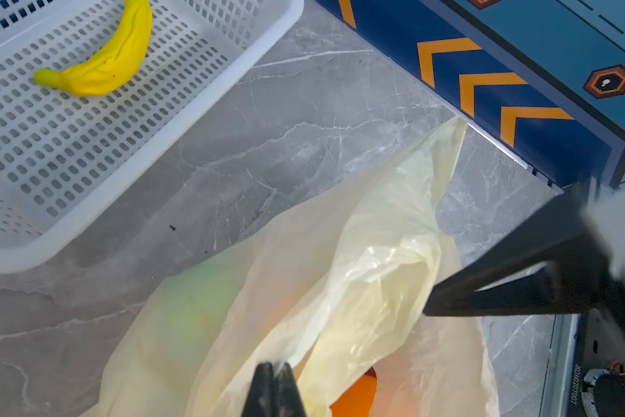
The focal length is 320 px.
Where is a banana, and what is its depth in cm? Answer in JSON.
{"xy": [96, 77], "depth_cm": 31.6}
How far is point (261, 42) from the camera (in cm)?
29.1
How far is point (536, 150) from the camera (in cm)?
53.4
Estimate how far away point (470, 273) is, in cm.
15.0
